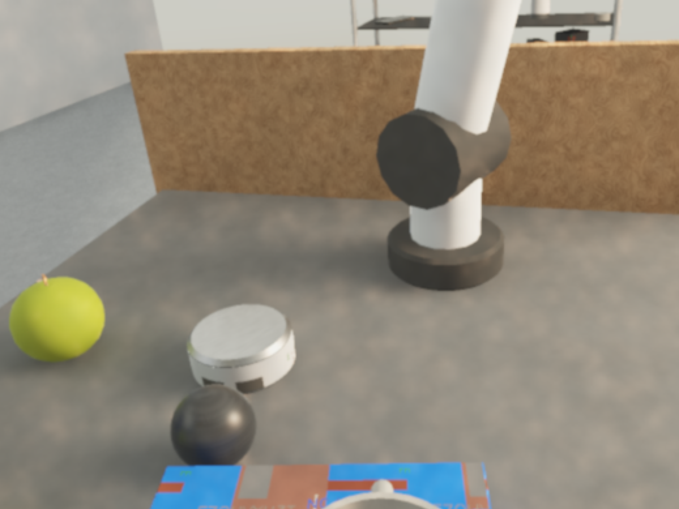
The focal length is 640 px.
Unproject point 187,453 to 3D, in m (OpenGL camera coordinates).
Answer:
(-0.097, -0.127, -0.409)

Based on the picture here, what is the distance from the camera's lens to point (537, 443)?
43.2 centimetres

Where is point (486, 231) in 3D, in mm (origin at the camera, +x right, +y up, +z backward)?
(149, 23, -640)

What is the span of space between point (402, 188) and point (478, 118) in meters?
0.094

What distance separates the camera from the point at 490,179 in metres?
0.762

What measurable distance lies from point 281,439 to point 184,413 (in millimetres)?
79

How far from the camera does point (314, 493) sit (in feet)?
1.175

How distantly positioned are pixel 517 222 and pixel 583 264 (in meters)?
0.113

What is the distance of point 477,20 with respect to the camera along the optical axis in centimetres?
49.7

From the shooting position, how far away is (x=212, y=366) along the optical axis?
489 mm

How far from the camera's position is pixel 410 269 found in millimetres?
614

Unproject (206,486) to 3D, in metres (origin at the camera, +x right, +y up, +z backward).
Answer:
(-0.076, -0.133, -0.370)

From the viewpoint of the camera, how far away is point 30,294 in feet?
1.759

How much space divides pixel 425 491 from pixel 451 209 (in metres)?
0.303

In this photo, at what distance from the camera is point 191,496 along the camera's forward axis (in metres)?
0.364

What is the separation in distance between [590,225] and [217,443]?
496mm

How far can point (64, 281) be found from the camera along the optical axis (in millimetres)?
552

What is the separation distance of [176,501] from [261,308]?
20.8cm
